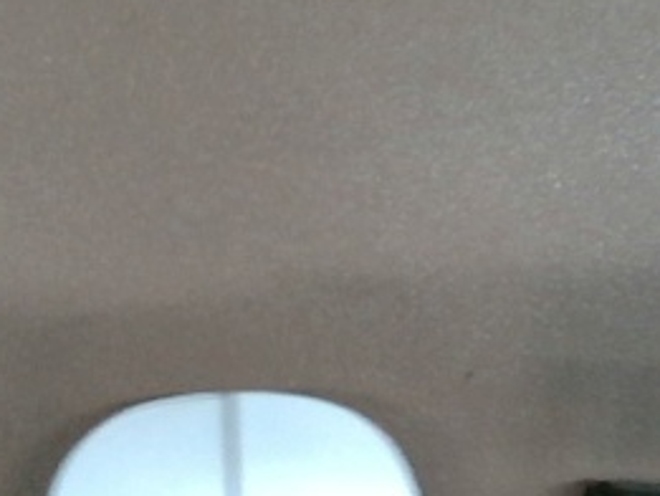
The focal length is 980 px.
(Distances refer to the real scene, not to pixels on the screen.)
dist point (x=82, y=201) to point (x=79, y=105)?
~1.5 centimeters
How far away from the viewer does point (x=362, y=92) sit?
~15.4 centimeters
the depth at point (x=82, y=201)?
~14.8 centimeters
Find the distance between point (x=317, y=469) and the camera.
~13.2 centimeters
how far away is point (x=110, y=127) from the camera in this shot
~14.9 centimeters
